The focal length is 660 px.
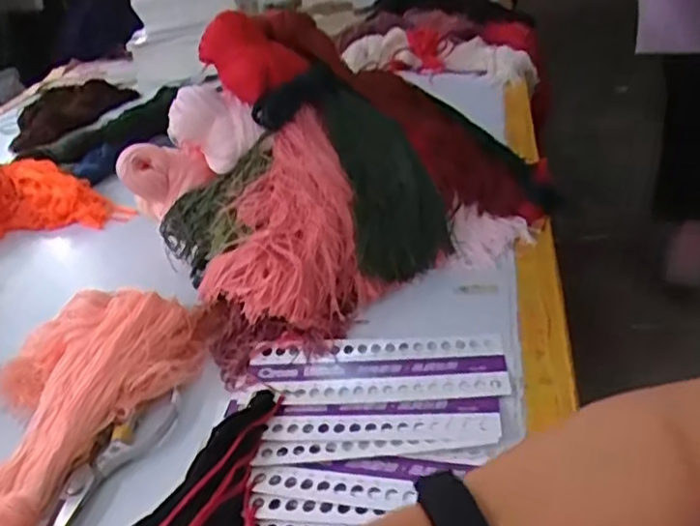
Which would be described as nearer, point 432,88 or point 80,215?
point 80,215

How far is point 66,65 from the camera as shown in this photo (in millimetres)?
1965

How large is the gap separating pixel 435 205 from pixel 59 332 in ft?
1.411

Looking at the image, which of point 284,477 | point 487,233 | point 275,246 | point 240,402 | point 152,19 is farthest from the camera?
point 152,19

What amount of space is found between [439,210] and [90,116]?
39.67 inches

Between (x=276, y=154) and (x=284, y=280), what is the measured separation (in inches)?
6.33

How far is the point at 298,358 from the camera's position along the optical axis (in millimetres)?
646

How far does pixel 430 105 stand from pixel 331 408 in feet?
1.616

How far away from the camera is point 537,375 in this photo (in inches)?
23.22

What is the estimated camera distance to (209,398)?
0.614 metres

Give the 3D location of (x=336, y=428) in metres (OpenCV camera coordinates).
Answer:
(-0.011, 0.141, 0.558)

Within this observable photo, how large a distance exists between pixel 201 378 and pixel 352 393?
15.1 centimetres

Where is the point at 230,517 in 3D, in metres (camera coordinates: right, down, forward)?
(-0.088, 0.187, 0.483)

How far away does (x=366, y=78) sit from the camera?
86.4 cm

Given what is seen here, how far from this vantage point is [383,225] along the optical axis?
72.4 centimetres

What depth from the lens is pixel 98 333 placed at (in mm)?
631

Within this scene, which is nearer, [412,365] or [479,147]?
[412,365]

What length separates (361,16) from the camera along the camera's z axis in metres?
1.840

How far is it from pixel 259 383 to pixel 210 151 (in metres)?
0.286

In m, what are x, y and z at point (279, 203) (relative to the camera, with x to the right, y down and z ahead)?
(-0.075, -0.063, 0.700)

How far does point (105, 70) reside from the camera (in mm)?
1811

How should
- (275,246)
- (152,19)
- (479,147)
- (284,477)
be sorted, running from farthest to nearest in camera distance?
(152,19)
(479,147)
(275,246)
(284,477)
